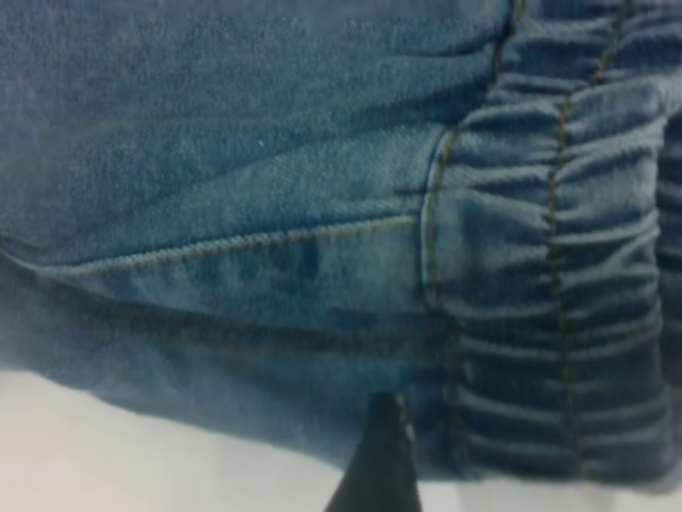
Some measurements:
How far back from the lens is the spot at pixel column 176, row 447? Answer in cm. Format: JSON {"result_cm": 18.7}
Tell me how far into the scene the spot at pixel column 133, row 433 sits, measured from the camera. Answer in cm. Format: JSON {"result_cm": 19.3}
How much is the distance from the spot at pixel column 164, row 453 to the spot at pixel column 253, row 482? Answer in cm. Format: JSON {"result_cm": 2.9}
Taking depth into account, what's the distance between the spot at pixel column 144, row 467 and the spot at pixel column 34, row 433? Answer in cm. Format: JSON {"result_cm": 4.3}
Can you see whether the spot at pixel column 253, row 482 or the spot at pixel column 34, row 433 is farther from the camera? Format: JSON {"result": "spot at pixel column 34, row 433"}
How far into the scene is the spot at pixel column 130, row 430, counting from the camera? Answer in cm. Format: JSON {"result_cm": 19.4}
